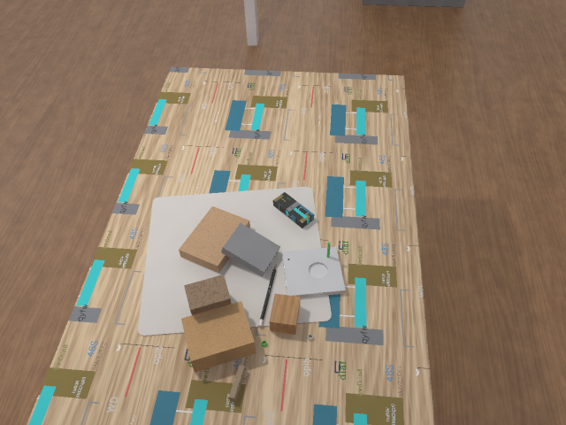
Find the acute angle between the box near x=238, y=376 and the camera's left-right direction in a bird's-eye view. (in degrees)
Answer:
76
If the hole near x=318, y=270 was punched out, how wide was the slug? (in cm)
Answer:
3.8
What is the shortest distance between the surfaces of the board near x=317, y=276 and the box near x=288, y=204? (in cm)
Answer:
6.3
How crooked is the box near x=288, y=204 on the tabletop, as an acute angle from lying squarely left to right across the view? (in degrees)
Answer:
47
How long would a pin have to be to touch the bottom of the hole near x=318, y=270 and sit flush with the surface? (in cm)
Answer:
0.6
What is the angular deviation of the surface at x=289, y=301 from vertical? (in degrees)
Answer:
90
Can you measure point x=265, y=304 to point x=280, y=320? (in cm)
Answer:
6.5
